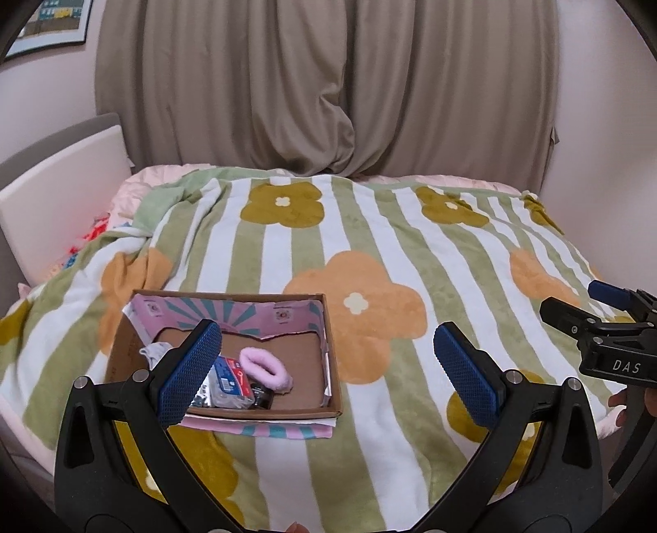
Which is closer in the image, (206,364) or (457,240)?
(206,364)

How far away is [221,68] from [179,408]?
3.465 feet

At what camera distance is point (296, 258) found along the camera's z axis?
0.551m

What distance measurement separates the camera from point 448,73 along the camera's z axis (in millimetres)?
805

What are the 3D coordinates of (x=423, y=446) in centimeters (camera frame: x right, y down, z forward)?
(12.6, 26.4, 24.4)

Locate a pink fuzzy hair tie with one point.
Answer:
(265, 367)

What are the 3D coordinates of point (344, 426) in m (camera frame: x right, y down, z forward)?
(0.021, 0.243, 0.284)

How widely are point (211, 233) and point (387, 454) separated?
59.2 cm

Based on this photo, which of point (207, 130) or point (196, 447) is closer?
point (196, 447)

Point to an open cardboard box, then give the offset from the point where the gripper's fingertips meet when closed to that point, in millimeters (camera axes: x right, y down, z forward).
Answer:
[333, 369], offset (5, 105, 141)

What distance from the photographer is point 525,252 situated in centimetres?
57.7

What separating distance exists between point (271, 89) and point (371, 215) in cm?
60.1

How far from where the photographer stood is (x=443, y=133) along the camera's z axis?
96.8 cm

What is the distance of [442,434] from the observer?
257mm

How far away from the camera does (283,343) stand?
383 millimetres

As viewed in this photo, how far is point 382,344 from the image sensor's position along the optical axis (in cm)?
39.8

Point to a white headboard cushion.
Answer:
[62,189]

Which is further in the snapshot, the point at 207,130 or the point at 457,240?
the point at 207,130

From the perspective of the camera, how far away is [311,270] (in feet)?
1.739

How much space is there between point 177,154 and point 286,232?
747 mm
